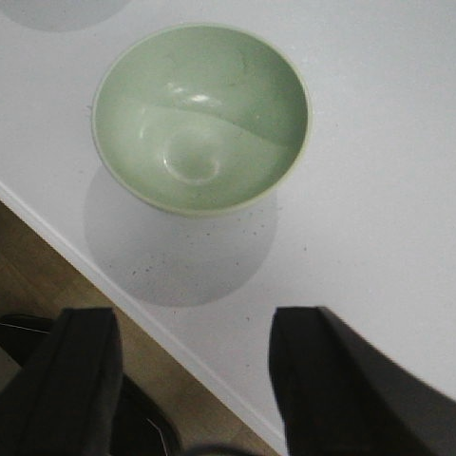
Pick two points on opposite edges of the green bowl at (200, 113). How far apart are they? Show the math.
Physical size: about 12.6 cm
Edges: (115, 62), (284, 174)
Apparent size = sqrt((284 - 115)^2 + (174 - 62)^2) = 203 px
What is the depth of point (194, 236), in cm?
32.6
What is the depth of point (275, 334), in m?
0.108
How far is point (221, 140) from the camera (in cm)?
33.7
